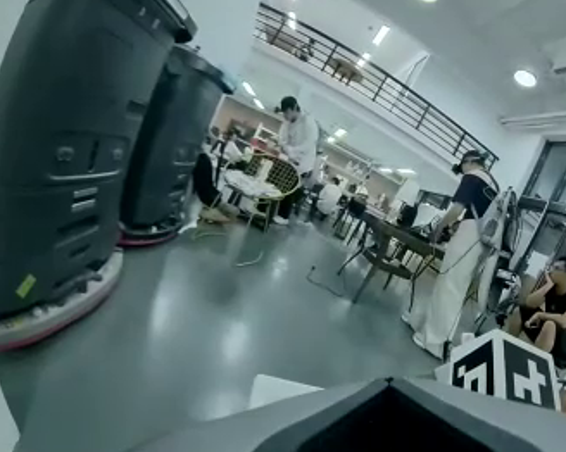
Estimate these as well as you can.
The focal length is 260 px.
The real-world distance between the surface at [559, 297] and the surface at [221, 249] is approximately 2.60 metres.
From the lens, the surface at [402, 88] is about 5.14 metres away.
The camera's distance to the surface at [276, 235] comes out to 2.79 metres.
Of the surface at [221, 249] and the surface at [484, 142], the shallower in depth is the surface at [221, 249].
In this image, the depth of the surface at [418, 359] is roughly 1.35 metres.
For the surface at [559, 297] versus the surface at [321, 109], closer to the camera is the surface at [559, 297].
The vector from the surface at [321, 109] to the surface at [418, 359] has a length of 5.41 metres.
